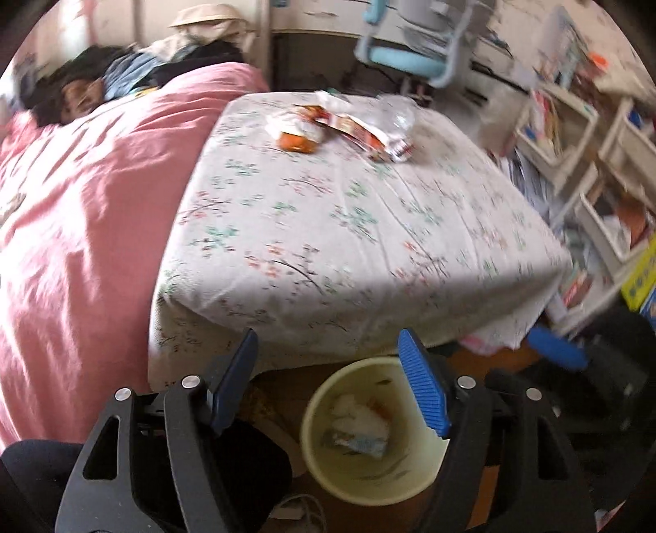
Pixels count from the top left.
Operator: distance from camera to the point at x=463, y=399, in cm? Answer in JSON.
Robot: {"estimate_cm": 6.4}
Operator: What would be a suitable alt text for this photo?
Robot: Two black grippers with blue pads in front of a table with a floral cloth, with a pale yellow bin below and a pink-covered bed to the left.
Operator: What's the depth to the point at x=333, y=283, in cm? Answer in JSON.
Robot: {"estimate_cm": 19.9}
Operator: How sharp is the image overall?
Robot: It is somewhat soft and blurry, so fine details such as print on the packaging are hard to make out.
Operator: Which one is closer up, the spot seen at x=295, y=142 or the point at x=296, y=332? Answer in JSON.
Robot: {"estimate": "point at x=296, y=332"}
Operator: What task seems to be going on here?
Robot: It looks like someone is clearing used packaging off the covered table and into the bin using grippers.
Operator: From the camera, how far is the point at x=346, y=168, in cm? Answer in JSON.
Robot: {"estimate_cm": 28.8}
